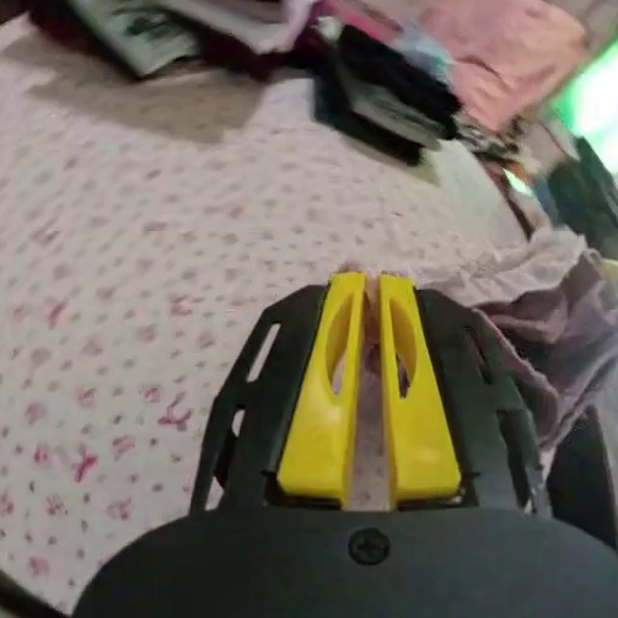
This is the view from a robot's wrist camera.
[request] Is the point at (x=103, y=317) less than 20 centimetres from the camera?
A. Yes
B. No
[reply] B. No
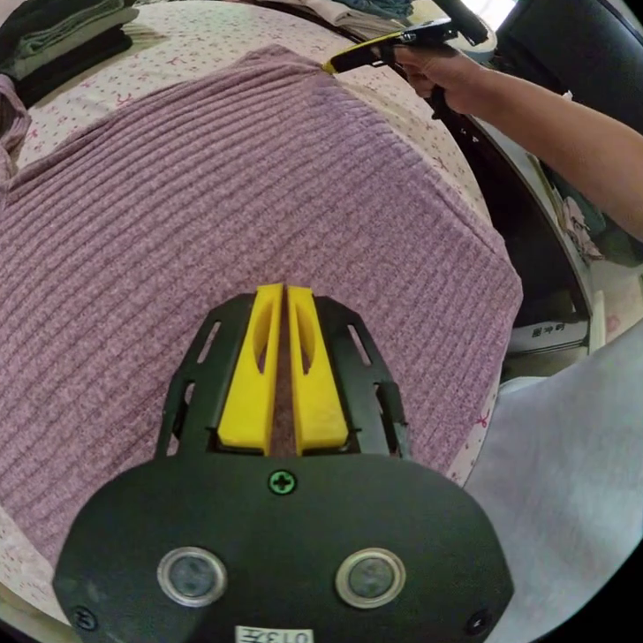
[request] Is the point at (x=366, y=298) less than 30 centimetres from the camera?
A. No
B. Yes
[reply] B. Yes
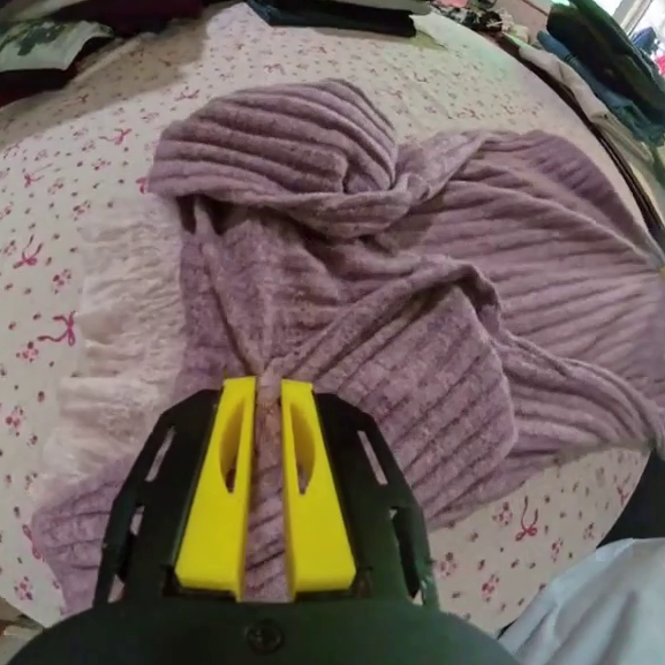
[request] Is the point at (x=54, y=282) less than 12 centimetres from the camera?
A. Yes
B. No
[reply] B. No
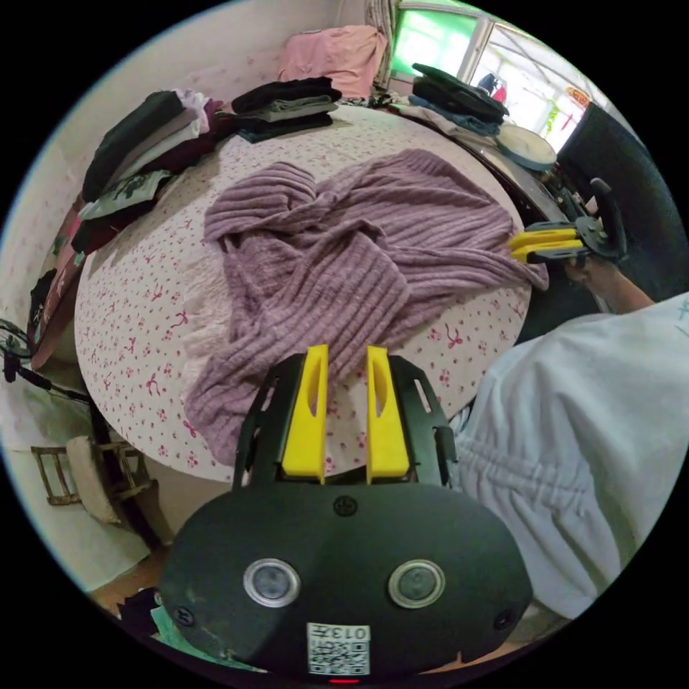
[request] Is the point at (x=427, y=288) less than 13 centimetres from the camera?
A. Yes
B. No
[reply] B. No
